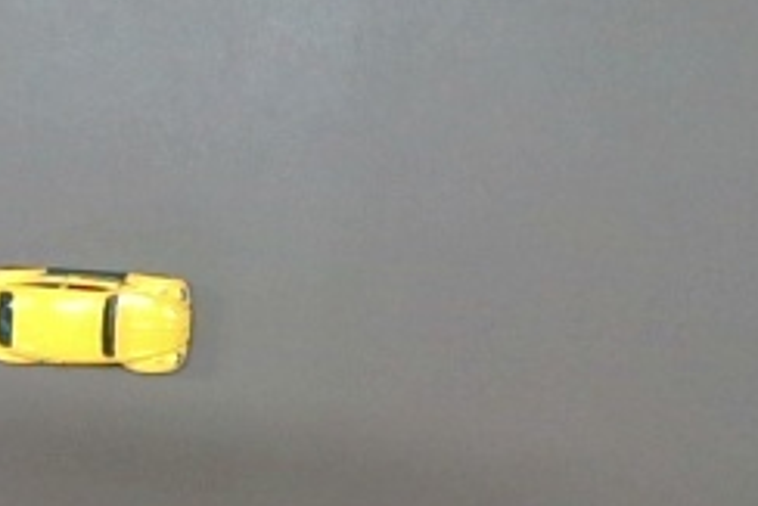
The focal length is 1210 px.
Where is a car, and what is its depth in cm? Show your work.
Location: (29, 315)
Edge pixels: (74, 364), (82, 272)
Size in the image = sqrt((82 - 74)**2 + (364 - 272)**2) = 92 px
Real size ~ 4.4 cm
Depth = focal length * real size / size in the image = 1210 * 4.4 / 92 = 57.9 cm
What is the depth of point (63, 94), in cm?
58.3
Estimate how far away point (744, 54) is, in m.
0.580
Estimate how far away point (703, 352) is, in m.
0.600
